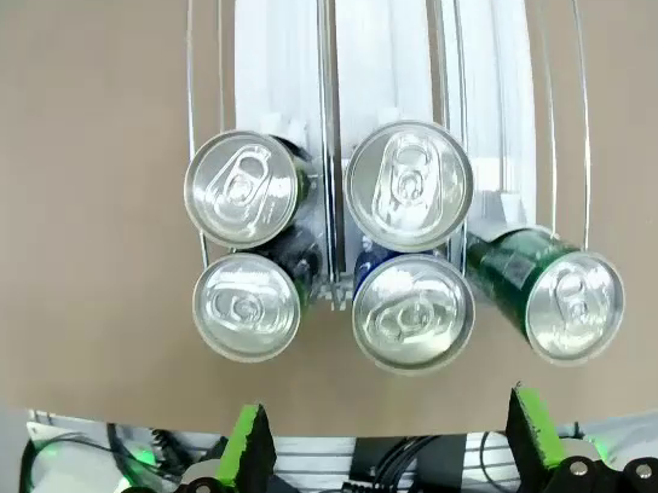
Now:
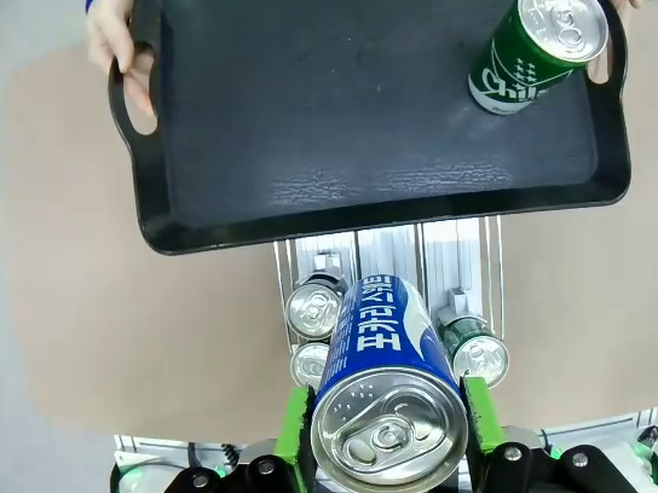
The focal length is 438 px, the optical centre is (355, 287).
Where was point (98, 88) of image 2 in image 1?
out of view
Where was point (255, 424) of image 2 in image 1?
[173, 400]
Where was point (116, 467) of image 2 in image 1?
[30, 442]
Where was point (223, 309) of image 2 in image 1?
[123, 220]
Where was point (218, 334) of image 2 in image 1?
[116, 258]
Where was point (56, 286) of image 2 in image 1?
out of view
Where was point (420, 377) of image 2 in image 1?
moved
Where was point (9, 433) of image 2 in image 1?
out of view
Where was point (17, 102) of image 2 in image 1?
out of view
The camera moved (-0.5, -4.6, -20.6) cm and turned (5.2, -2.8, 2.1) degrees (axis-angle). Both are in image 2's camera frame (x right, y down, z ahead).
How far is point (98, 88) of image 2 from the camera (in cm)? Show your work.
In image 1: out of view, so can't triangulate
Depth by eye ≈ 48.9 cm
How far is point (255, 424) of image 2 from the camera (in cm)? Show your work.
In image 1: (173, 400)
Lens distortion: too large to triangulate
Depth by eye ≈ 55.7 cm
